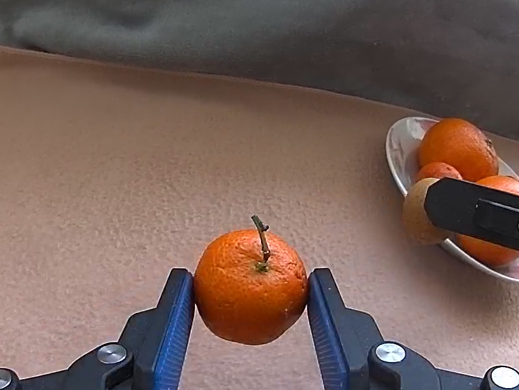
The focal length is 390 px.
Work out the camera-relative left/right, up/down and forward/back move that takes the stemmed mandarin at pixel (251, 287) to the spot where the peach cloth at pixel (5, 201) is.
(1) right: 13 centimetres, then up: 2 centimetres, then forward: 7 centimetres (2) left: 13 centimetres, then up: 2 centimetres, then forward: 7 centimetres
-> 2
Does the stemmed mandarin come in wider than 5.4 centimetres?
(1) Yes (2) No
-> 2
